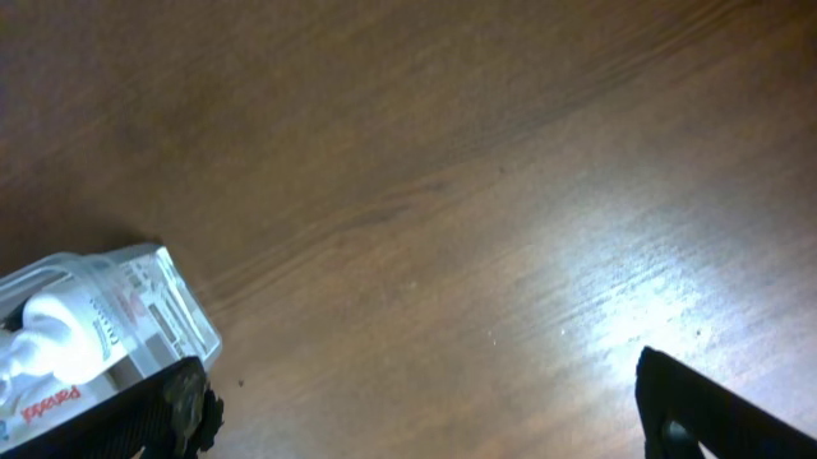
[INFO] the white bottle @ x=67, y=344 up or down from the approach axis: down
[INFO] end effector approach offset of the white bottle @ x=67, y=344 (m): 0.120
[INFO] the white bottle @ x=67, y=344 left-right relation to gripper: left
